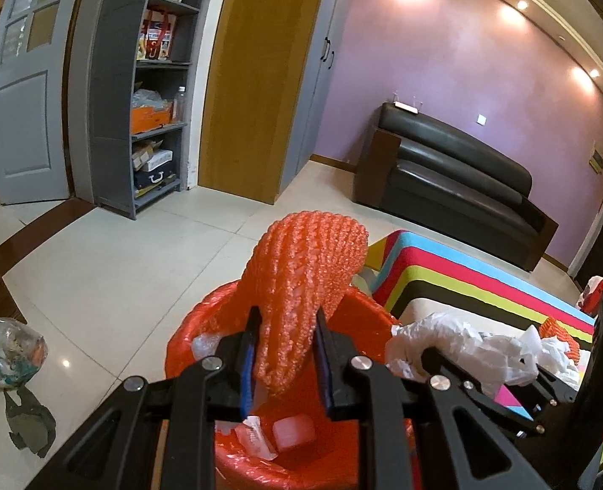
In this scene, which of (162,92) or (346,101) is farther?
(346,101)

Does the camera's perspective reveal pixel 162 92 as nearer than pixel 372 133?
Yes

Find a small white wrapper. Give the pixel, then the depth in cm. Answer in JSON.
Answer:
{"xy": [256, 436], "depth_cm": 32.3}

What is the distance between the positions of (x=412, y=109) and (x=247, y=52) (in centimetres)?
151.3

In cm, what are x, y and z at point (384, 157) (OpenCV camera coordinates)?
(54.8, -57.8, 159.7)

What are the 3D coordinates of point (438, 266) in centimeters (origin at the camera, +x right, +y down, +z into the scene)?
(26.7, 4.0, 45.8)

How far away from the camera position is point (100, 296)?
0.68m

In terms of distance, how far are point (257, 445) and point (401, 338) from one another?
12.03 inches

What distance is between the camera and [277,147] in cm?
129.7

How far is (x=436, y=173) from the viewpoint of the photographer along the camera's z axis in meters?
1.77

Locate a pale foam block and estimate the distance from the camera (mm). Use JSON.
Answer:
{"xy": [294, 431], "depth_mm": 340}

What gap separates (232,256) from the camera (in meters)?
1.03

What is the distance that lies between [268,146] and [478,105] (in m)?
2.09

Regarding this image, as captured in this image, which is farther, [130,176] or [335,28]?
[335,28]

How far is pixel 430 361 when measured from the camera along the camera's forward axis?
156 mm

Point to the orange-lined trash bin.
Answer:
(199, 322)

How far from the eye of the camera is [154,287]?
786 millimetres

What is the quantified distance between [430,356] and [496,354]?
0.164 ft

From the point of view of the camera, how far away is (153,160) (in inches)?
44.19

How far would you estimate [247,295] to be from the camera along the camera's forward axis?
4.68 inches

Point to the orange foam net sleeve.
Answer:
[309, 277]
